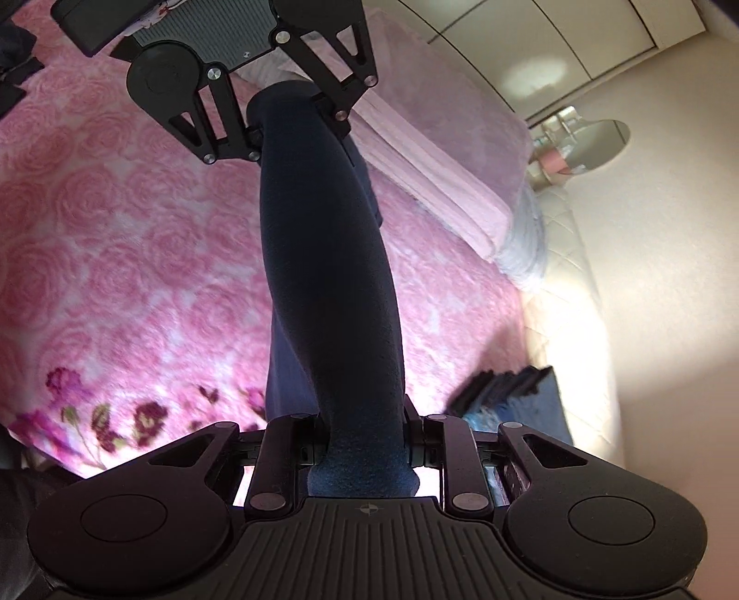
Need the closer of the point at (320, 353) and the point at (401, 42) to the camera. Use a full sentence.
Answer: Between the point at (320, 353) and the point at (401, 42), the lens is nearest to the point at (320, 353).
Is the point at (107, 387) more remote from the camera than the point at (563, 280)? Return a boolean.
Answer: False
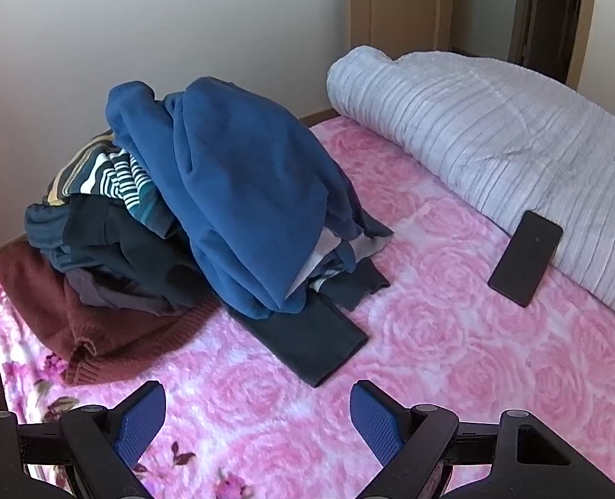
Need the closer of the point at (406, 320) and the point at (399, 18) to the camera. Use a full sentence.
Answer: Between the point at (406, 320) and the point at (399, 18), the lens is nearest to the point at (406, 320).
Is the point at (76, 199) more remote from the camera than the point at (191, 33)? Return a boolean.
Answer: False
